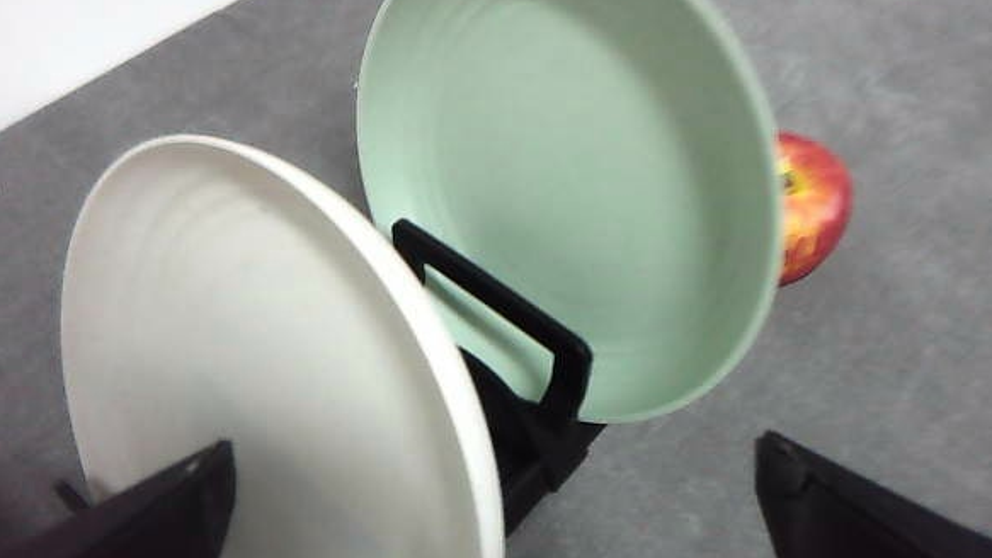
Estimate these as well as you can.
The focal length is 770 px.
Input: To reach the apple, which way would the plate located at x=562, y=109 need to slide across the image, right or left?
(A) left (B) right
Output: (B)
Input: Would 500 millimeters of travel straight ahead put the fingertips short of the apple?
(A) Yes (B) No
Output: (B)
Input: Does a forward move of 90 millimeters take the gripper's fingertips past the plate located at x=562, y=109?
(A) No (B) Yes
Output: (A)
